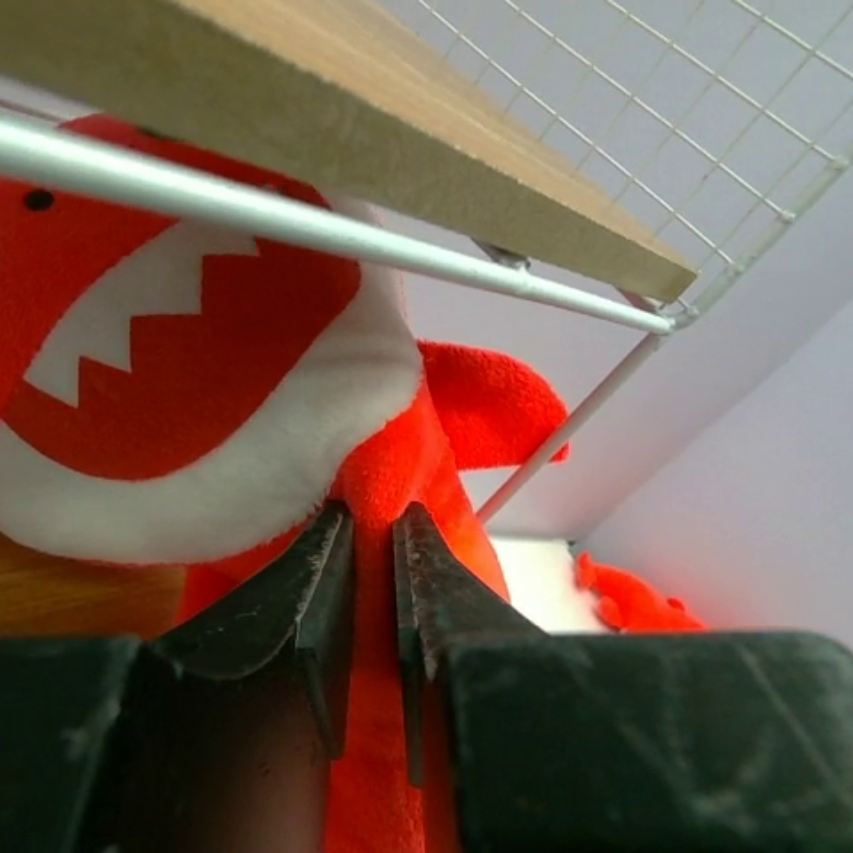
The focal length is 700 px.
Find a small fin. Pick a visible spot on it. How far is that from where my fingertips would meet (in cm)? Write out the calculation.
Where the fingertips would meet: at (375, 512), depth ≈ 14.9 cm
Small fin: at (498, 409), depth ≈ 16.2 cm
Ahead = object depth − fingertip depth = 16.2 − 14.9 = 1.3 cm
Right of the fingertips ≈ 2.8 cm
Down from the fingertips ≈ -2.2 cm
Straight-line distance = √(ahead² + right² + down²) = √(1.3² + 2.8² + (-2.2)²) = 3.8 cm
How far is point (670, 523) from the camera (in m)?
0.895
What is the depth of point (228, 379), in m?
0.129
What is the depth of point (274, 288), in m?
0.129
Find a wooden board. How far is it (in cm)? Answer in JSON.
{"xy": [324, 93], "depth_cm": 5.5}
